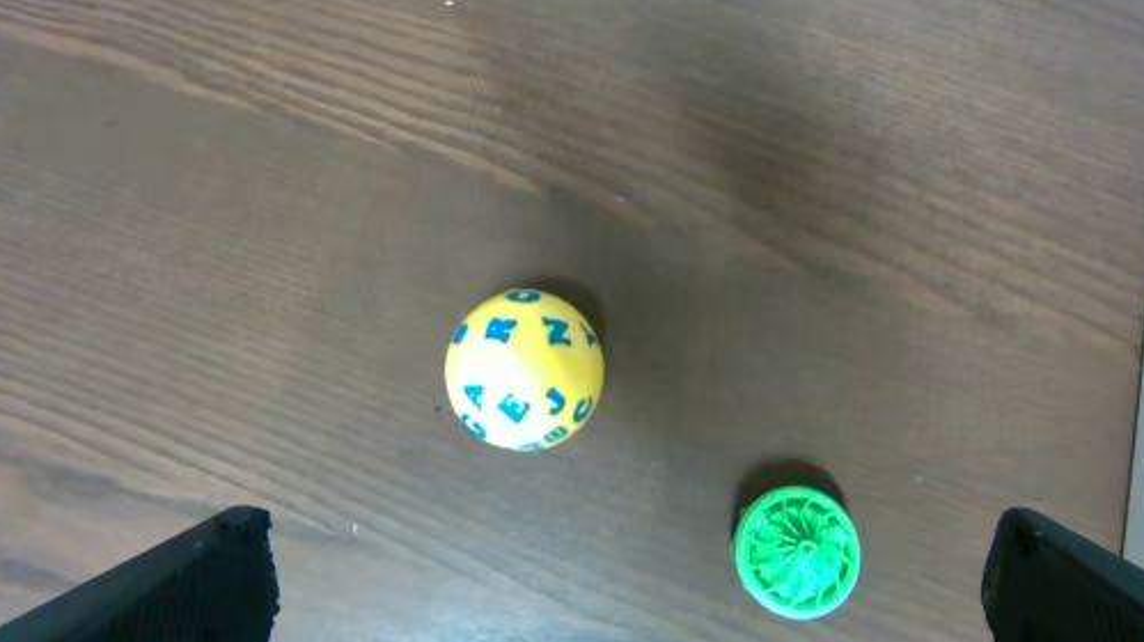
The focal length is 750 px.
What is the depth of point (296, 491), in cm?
33.0
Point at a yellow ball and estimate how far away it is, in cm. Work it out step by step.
Location: (526, 354)
Opposite edges: (468, 315), (582, 428)
Apparent size = √((582 - 468)² + (428 - 315)²) = 161 px
Actual size ≈ 6.4 cm
Distance = focal length × actual size / apparent size = 750 × 6.4 / 161 = 29.8 cm
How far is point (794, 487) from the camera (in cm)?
33.7
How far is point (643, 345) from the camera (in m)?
0.354
